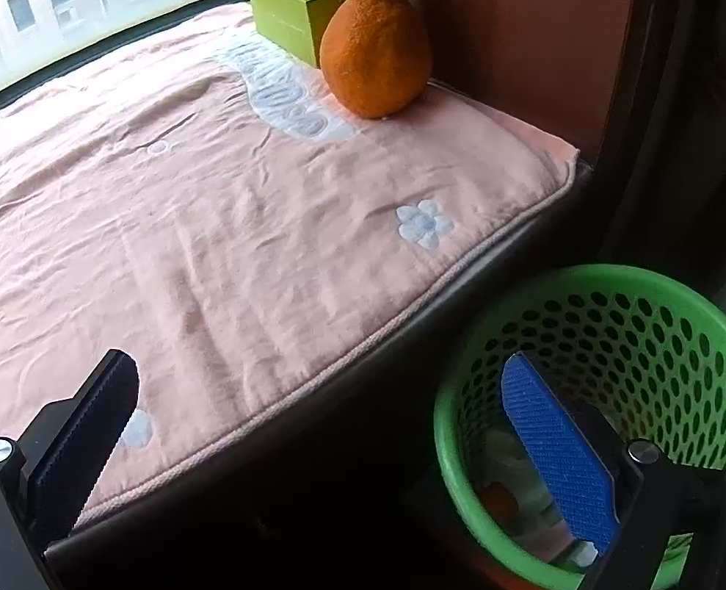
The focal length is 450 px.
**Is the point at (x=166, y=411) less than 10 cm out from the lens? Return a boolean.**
False

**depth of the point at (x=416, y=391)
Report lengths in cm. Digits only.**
35

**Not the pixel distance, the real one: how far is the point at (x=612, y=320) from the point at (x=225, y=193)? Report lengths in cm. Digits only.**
36

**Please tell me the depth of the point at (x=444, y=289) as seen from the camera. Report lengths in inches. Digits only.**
11

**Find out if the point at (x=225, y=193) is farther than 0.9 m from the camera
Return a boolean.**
False

